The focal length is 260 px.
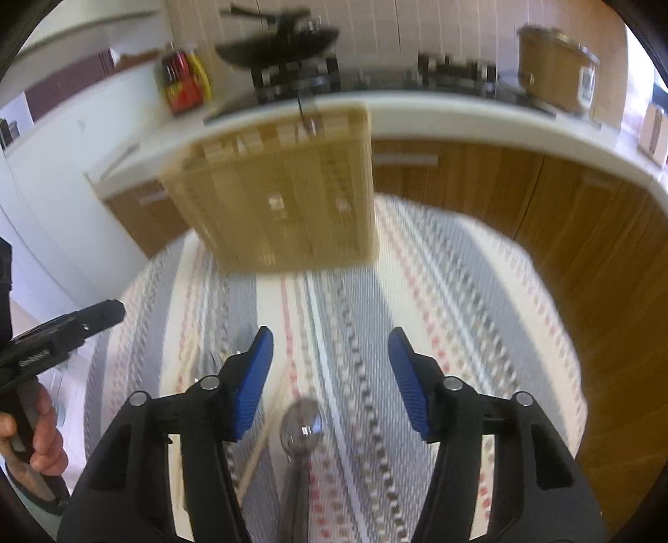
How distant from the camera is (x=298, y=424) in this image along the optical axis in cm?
18.1

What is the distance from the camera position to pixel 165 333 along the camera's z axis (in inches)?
9.95

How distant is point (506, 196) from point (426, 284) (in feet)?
1.113

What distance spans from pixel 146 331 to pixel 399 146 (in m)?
0.441

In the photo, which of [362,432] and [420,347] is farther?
[420,347]

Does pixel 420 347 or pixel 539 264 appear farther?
pixel 539 264

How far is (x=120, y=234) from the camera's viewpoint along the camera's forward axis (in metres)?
0.518

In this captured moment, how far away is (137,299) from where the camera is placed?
0.964 feet

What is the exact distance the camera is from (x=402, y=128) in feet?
1.052

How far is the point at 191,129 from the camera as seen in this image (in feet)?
1.346

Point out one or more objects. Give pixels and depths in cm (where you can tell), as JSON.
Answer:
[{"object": "sauce bottle", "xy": [180, 82], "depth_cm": 54.4}, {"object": "pale chopstick", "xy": [259, 450], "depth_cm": 16.9}, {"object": "metal spoon", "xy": [301, 425], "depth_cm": 18.0}, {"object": "white counter", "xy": [479, 112], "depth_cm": 27.9}, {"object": "striped cloth", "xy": [439, 292], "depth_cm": 23.1}, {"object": "black pan", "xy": [279, 40]}]

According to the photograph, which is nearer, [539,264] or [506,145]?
[506,145]

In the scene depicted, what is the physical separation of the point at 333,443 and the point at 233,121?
47.3 centimetres

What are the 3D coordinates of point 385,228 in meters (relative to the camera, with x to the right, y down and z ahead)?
(0.062, -0.050, 0.292)

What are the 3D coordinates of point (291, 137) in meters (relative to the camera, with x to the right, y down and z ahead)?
(-0.038, -0.125, 0.214)

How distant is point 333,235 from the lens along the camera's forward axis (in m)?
0.227

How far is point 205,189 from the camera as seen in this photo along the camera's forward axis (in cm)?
18.3

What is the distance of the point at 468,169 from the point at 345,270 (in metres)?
0.298
